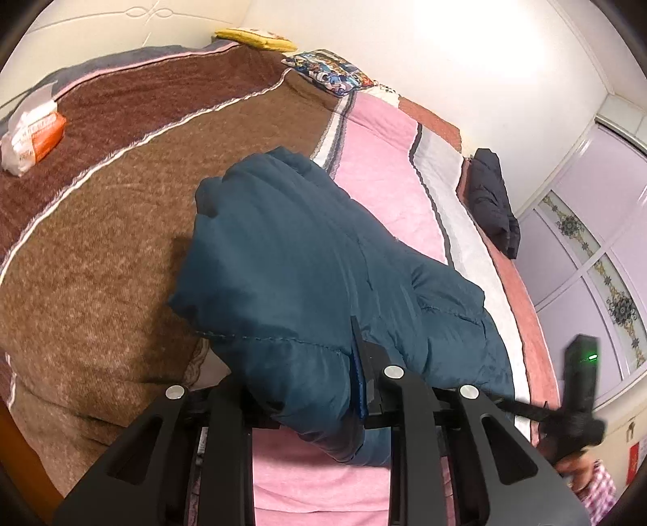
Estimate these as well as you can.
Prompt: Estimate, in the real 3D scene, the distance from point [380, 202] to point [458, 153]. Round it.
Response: Just about 38 in.

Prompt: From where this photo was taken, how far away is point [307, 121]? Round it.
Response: 25 in from the camera.

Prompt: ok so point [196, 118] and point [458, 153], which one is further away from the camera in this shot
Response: Point [458, 153] is further away.

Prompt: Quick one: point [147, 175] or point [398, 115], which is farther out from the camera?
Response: point [398, 115]

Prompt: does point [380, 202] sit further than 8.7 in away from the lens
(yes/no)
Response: yes

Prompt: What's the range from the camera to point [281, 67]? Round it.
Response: Its depth is about 32 in.

